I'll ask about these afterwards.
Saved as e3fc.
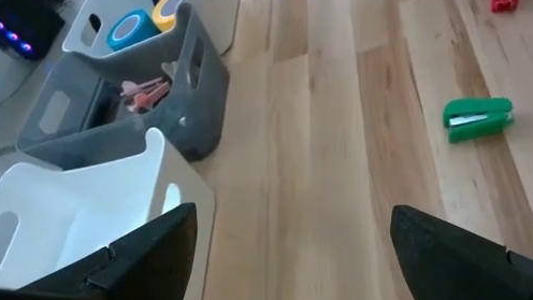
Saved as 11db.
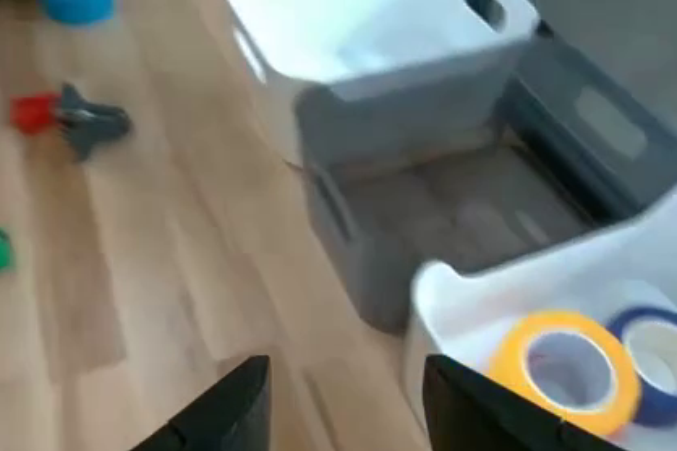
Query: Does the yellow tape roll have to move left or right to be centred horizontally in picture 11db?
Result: left
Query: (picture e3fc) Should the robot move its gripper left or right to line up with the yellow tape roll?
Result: left
